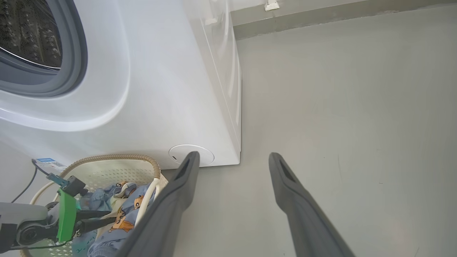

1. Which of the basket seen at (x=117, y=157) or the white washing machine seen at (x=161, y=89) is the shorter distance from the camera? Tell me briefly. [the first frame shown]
I'd say the white washing machine.
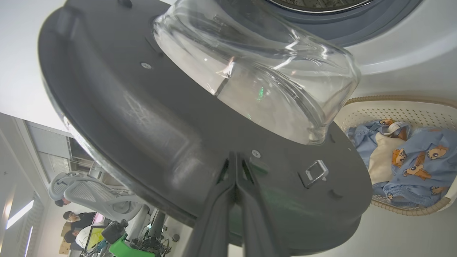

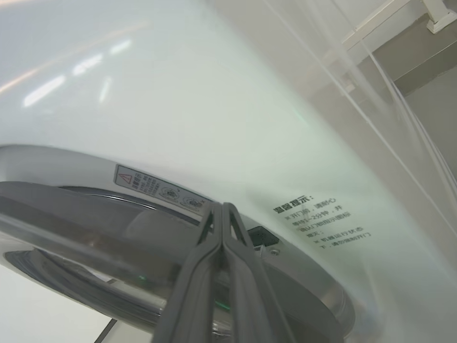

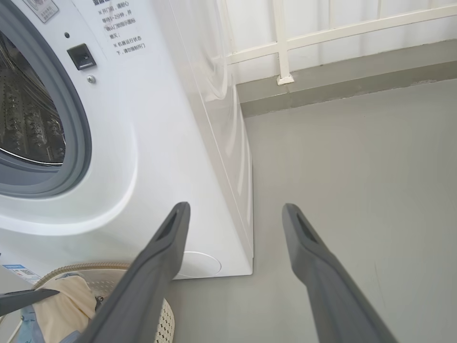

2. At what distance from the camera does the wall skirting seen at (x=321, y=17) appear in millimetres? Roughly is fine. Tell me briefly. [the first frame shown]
Its depth is about 799 mm.
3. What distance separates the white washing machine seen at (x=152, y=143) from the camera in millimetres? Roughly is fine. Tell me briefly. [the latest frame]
I'd say 270 mm.
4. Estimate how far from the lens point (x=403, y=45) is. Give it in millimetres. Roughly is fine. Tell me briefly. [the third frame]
740 mm or so.
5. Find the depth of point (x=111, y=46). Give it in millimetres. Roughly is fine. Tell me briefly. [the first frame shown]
228 mm from the camera.
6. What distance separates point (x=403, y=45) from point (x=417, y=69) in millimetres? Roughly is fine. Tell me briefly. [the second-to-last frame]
90 mm
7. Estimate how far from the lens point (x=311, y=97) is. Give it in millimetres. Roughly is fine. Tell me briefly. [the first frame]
It's about 543 mm away.
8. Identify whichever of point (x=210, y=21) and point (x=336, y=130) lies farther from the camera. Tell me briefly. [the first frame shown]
Point (x=336, y=130) is further.
